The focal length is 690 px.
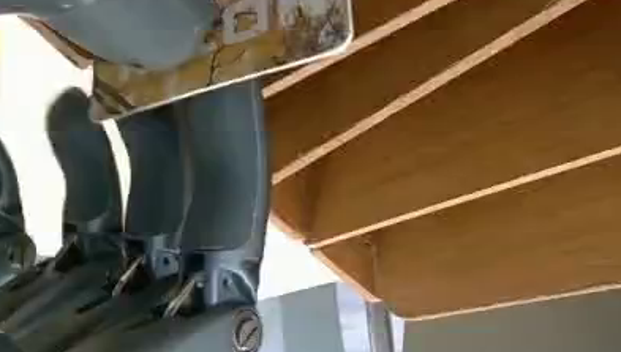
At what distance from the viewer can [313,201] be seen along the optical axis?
194 mm

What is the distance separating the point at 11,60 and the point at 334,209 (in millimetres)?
196

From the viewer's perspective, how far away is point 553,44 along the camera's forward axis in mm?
164

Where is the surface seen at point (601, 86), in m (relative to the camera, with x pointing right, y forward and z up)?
(0.059, 0.153, 0.019)

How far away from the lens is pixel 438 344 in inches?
11.53

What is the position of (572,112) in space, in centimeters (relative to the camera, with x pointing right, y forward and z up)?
(5.5, 15.5, 1.3)

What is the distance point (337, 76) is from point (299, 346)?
1.357 m

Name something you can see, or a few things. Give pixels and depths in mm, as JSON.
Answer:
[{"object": "box", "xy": [547, 120], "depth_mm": 158}]

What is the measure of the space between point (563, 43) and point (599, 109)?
0.065ft

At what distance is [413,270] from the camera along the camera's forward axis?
0.200m

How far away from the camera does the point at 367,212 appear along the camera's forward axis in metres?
0.182

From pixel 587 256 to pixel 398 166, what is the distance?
4.8 centimetres

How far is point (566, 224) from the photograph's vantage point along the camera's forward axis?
0.177 meters

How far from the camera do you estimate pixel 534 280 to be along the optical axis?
7.00 inches

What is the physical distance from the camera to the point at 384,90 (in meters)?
0.154
